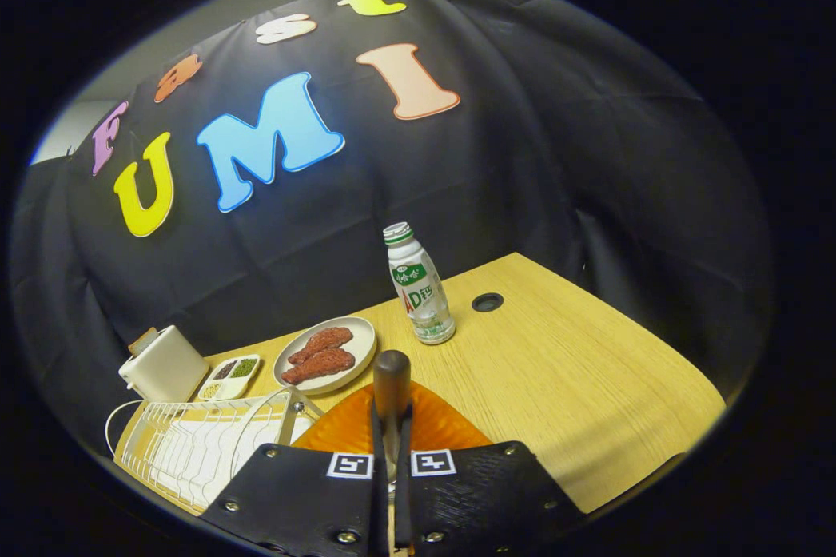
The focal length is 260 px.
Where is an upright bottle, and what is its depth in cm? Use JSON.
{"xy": [420, 285], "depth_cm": 32.4}
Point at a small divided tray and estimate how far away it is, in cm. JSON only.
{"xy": [230, 377], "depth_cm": 43.4}
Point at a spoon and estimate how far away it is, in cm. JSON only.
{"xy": [392, 377], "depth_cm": 9.2}
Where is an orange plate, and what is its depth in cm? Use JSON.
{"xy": [344, 425], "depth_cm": 9.3}
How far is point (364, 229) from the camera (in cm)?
55.2
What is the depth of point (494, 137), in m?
0.494
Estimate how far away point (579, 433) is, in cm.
14.5
